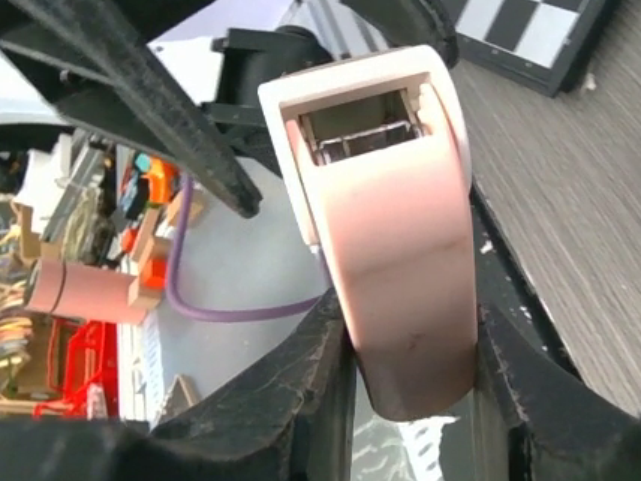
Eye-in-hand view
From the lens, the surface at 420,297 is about 10 cm away.
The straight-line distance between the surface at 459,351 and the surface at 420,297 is 2 cm.
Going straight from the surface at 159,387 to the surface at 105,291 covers 15 cm.
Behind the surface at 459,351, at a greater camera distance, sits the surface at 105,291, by 73 cm.
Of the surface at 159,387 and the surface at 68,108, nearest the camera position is the surface at 68,108.
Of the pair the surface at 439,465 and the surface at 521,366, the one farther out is the surface at 439,465.
